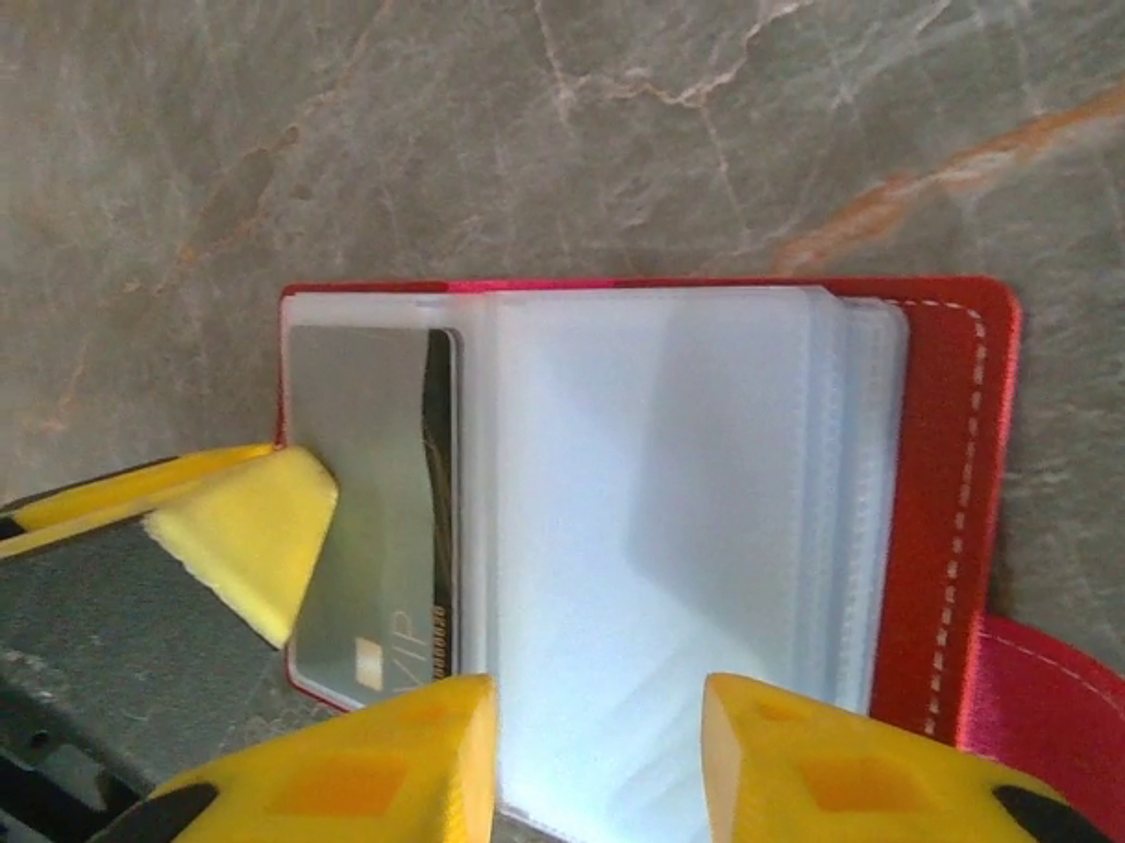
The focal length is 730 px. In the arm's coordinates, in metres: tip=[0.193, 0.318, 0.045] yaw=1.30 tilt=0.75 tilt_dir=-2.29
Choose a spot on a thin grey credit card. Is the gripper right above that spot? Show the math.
Thin grey credit card: at (372, 389)
Where the gripper would land: (688, 656)
Gap right in the picture ~ -0.075 m
Gap up in the picture ~ 0.036 m
Picture right, in the arm's axes = (cos(yaw), sin(yaw)) = (cos(1.30), sin(1.30)) = (0.267, 0.964)
Picture up, in the arm's axes = (-sin(yaw), cos(yaw)) = (-0.964, 0.267)
Move = gap right * picture right + gap up * picture up = -0.075 * (0.267, 0.964) + 0.036 * (-0.964, 0.267) = (-0.055, -0.063) m
Goal = tip + move = (0.193, 0.318) + (-0.055, -0.063) = (0.138, 0.255) m
Length of the move = sqrt((-0.055)**2 + (-0.063)**2) = 0.084 m
Lined up (within 0.02 m)? 0.084 >= 0.02, so no
